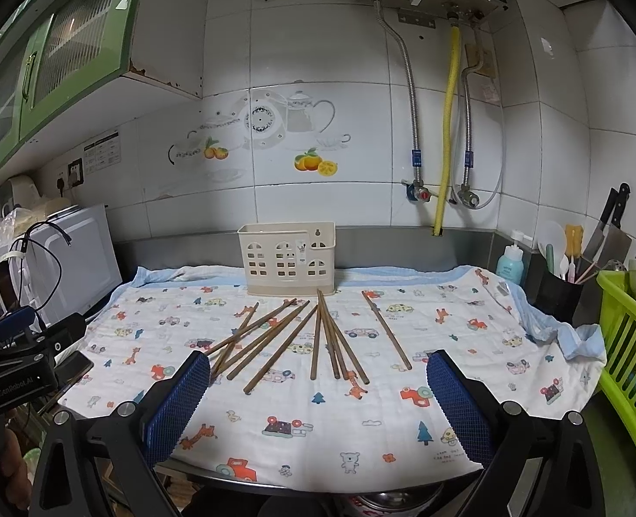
Would you say the spot at (351, 446) is behind the spot at (403, 212), depth-wise, from the camera's view?

No.

How far is the spot at (527, 238) from me, looking through this camera?

0.459 meters.

i need the depth for the spot at (298, 188)

0.625 meters.

does the spot at (257, 494) sit closer to the lens than the spot at (163, 112) does

Yes.

